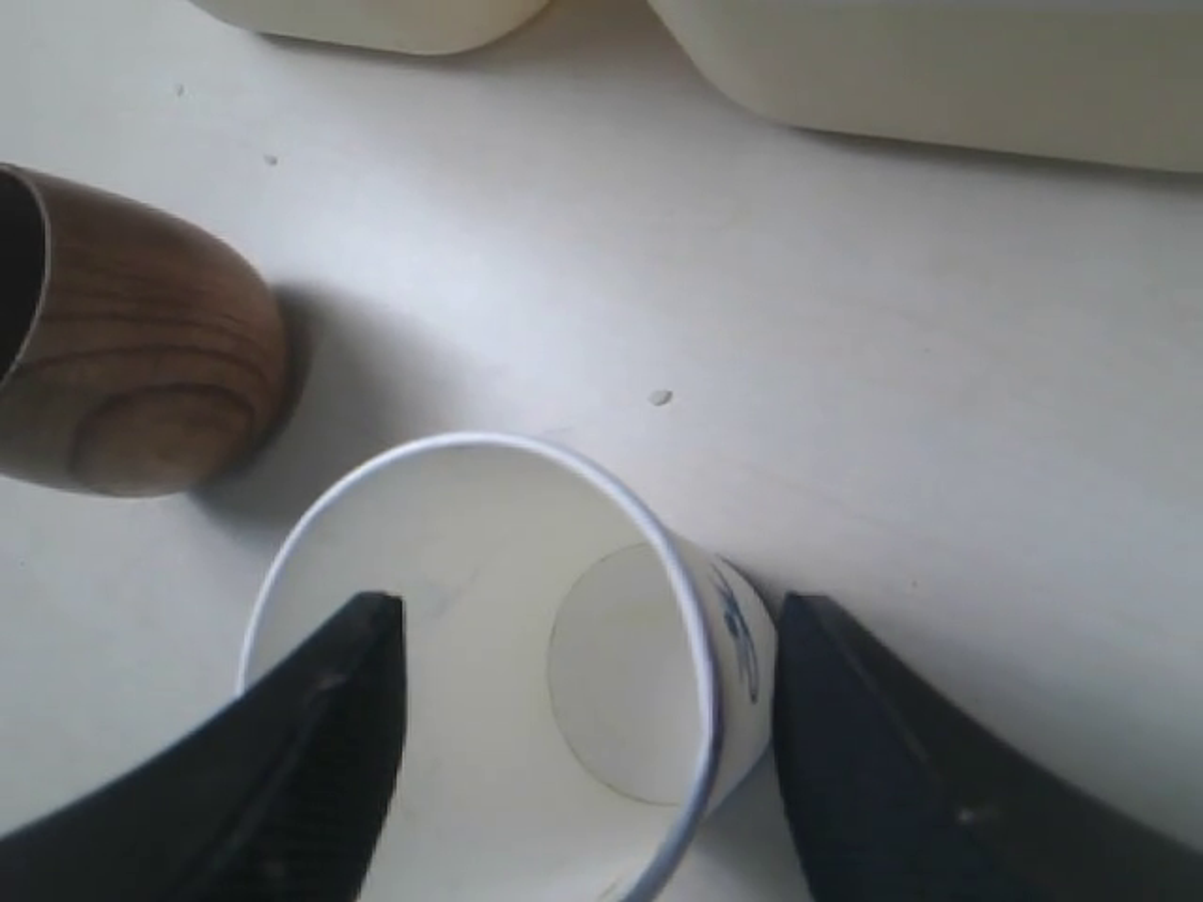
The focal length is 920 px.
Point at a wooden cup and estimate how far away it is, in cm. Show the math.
Position in the image: (143, 348)
Edge pixels: (143, 207), (143, 495)
Apparent span = 495 - 207 = 288 px
Physical span ≈ 7.0 cm
Depth = focal length * physical span / apparent span = 920 * 7.0 / 288 = 22.4 cm
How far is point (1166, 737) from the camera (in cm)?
16.1
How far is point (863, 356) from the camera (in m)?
0.20
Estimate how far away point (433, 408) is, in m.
0.24
